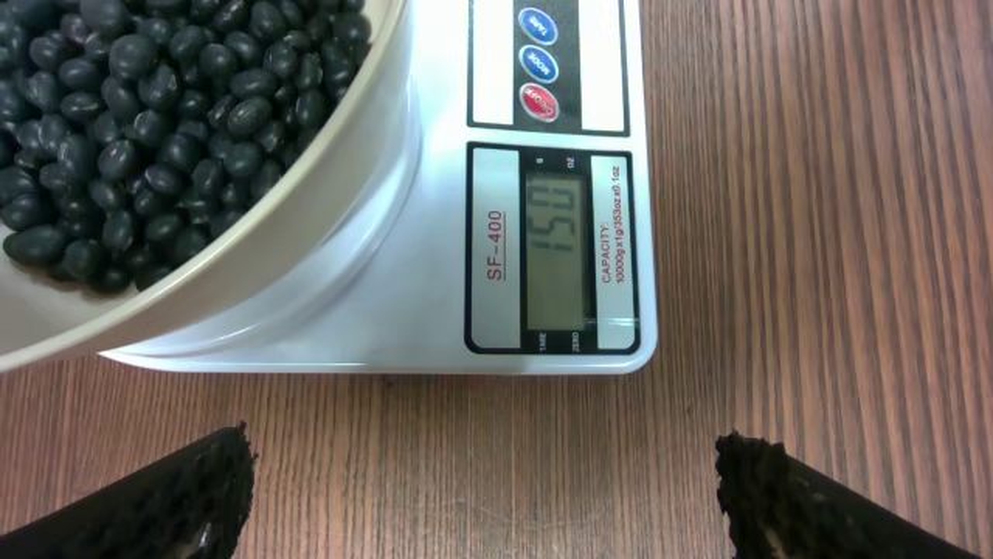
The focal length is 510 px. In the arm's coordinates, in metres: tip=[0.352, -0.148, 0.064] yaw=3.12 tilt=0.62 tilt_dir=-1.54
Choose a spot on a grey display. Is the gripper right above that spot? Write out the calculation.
Grey display: at (553, 233)
Going straight down, the gripper lands at: (501, 416)
Gap right in the picture ~ 0.017 m
Gap up in the picture ~ 0.059 m
Picture right, in the arm's axes = (cos(yaw), sin(yaw)) = (cos(3.12), sin(3.12)) = (-1.000, 0.022)
Picture up, in the arm's axes = (-sin(yaw), cos(yaw)) = (-0.022, -1.000)
Move = gap right * picture right + gap up * picture up = 0.017 * (-1.000, 0.022) + 0.059 * (-0.022, -1.000) = (-0.018, -0.059) m
Goal = tip + move = (0.352, -0.148) + (-0.018, -0.059) = (0.334, -0.207) m
Length of the move = sqrt((-0.018)**2 + (-0.059)**2) = 0.062 m
Lined up (within 0.02 m)? 0.062 >= 0.02, so no
